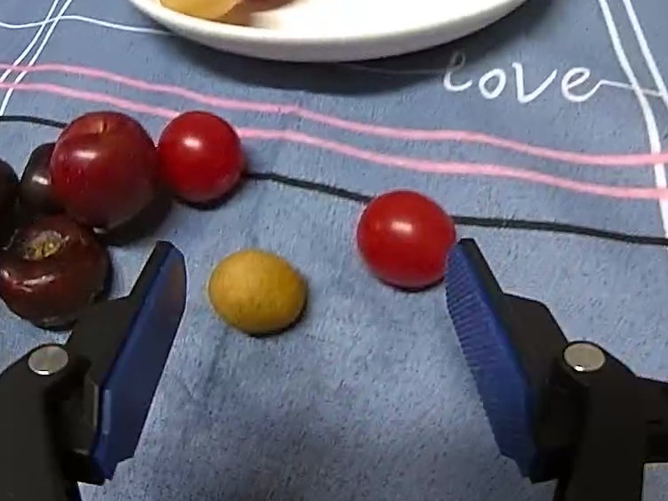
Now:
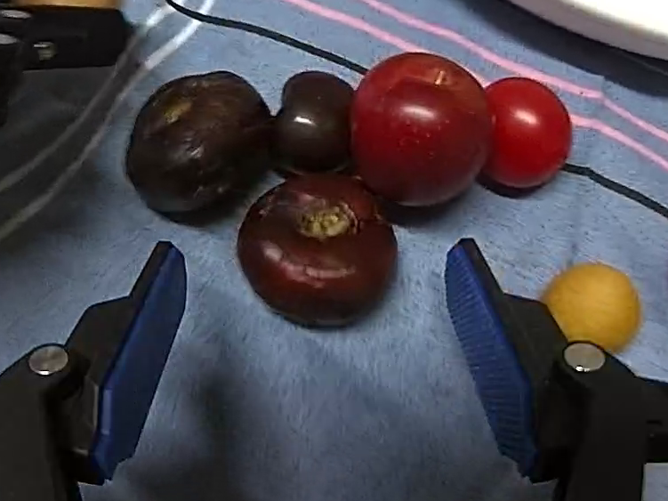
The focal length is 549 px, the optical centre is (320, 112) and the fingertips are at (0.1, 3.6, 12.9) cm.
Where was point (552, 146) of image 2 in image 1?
[221, 160]
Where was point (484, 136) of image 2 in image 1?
[147, 164]
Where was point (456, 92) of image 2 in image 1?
[117, 135]
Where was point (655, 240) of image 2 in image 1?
[342, 223]
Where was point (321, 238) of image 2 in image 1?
[39, 259]
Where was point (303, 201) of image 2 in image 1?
[31, 236]
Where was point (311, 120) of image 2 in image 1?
[45, 179]
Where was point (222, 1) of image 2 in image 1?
[12, 102]
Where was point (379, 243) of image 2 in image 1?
[79, 258]
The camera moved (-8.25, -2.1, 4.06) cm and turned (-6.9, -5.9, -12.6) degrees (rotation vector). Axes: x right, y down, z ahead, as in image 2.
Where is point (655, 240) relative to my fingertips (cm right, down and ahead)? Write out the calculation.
Same point in image 1: (342, 223)
Lens distortion: too large to triangulate
Estimated depth ≈ 14.1 cm
Right of the camera ≈ 10.2 cm
Down from the camera ≈ 3.9 cm
Offset = (right, down, depth) - fingertips = (10.2, 3.9, 14.1) - (0.1, 3.6, 12.9) = (10.1, 0.3, 1.2) cm
Is that point where the fingertips would close? no
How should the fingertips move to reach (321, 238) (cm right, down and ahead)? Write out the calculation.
Same point in image 1: (39, 259)
Lens distortion: too large to triangulate
Estimated depth ≈ 13.0 cm
Right of the camera = (x - centre x) · depth / focal length = (321 - 320) · 13.0 / 549 = 0.0 cm
Down from the camera = (y - centre y) · depth / focal length = (238 - 112) · 13.0 / 549 = 3.0 cm
Offset = (right, down, depth) - fingertips = (0.0, 3.0, 13.0) - (0.1, 3.6, 12.9) = (-0.1, -0.6, 0.1) cm
Is that point where the fingertips would close? yes
